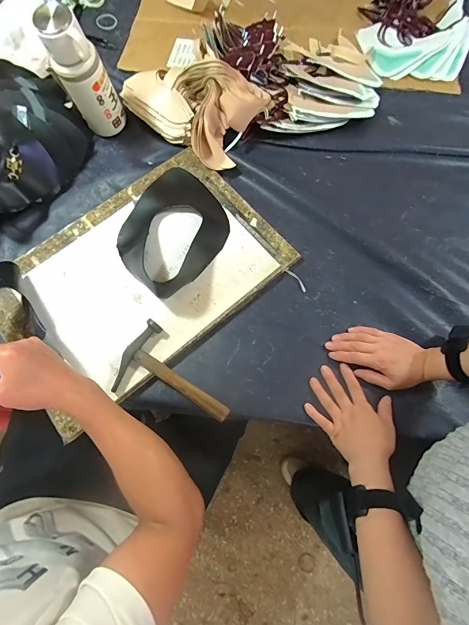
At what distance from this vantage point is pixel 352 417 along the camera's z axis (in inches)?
19.92

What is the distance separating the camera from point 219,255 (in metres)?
0.61

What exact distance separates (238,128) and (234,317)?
383mm

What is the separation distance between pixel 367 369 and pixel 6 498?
2.380ft

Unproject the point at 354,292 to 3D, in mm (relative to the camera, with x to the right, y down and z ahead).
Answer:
(211, -35, 590)

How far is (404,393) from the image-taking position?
0.54m

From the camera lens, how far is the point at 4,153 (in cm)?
58.8

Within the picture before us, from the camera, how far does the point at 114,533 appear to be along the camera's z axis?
576 millimetres

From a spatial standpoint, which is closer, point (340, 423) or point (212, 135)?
point (340, 423)

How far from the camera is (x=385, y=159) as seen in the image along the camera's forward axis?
0.66m

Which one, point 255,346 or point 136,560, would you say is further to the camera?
point 255,346

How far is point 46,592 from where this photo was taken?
1.172ft

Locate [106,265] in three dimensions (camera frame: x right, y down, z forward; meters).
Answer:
(-0.229, -0.085, 0.602)

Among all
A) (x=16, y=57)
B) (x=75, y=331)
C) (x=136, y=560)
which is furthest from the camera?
(x=16, y=57)

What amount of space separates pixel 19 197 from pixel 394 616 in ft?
2.59

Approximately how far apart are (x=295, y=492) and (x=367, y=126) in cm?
104.6

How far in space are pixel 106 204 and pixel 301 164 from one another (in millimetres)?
391

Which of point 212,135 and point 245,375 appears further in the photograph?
point 212,135

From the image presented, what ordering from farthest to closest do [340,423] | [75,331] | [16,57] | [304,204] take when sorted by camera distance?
[16,57], [304,204], [75,331], [340,423]

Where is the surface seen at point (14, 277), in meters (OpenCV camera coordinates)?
(-0.355, -0.056, 0.542)

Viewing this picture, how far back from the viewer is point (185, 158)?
674 millimetres

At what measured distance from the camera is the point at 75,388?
1.242 feet

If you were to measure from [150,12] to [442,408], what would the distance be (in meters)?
1.07
